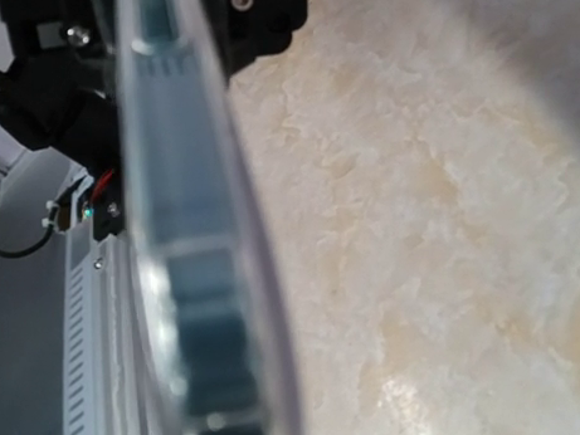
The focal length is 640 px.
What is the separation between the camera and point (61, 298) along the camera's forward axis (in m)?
0.527

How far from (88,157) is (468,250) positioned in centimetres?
37.3

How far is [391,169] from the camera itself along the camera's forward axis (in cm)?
34.5

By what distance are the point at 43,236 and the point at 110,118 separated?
140 mm

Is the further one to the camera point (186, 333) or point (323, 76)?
point (323, 76)

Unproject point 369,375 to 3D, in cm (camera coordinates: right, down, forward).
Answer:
(3.7, 7.3, 29.3)

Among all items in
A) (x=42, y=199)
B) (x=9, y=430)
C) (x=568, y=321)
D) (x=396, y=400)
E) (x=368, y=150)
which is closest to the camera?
(x=568, y=321)

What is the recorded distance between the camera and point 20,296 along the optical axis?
59.0cm

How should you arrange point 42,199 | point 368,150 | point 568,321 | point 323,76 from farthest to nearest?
point 42,199 → point 323,76 → point 368,150 → point 568,321

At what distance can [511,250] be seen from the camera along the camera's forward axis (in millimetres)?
273

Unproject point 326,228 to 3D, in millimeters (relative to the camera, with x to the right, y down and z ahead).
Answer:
(20, 6, 357)

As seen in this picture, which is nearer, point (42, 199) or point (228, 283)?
point (228, 283)

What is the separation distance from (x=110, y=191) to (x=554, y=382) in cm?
40.9

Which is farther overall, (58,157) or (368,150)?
(58,157)

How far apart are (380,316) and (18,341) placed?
38.6cm

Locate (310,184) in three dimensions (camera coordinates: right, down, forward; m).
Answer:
(0.012, -0.020, 0.385)

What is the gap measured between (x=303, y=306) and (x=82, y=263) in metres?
0.264

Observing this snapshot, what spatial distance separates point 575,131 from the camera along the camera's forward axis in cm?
27.7

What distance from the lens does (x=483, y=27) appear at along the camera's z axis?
0.346 meters

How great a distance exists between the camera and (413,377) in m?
0.277

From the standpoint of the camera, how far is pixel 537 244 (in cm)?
26.6

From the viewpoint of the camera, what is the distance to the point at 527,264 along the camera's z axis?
0.265 metres

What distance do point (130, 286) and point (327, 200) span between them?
180 millimetres
